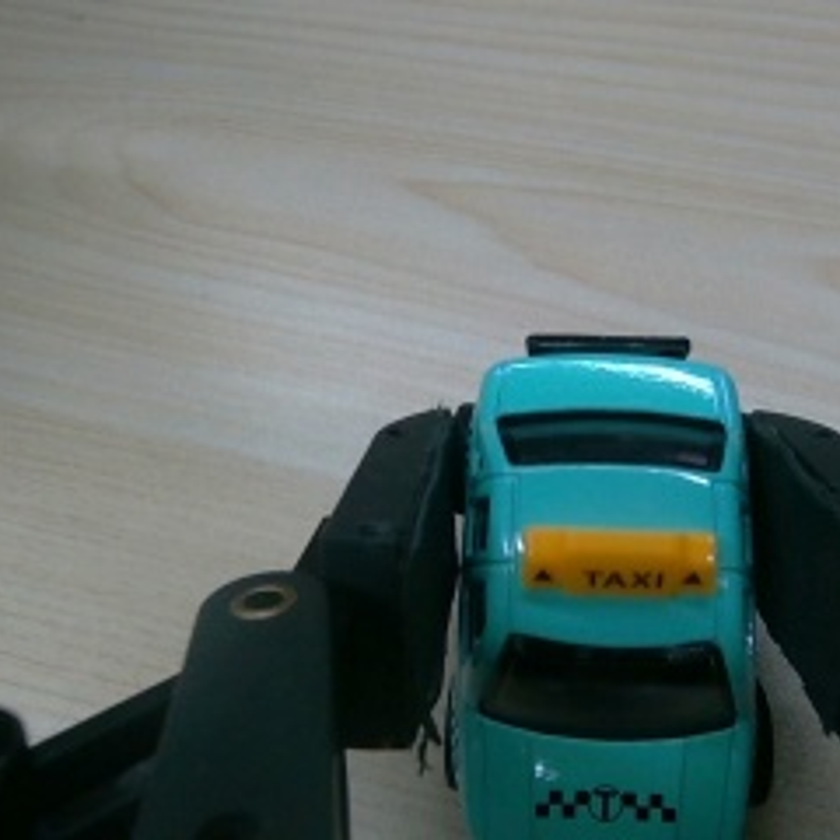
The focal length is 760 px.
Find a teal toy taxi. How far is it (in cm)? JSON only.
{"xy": [610, 733], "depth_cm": 7.1}
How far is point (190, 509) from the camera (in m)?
0.13
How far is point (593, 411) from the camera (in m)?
0.09
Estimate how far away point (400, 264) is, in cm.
15.6
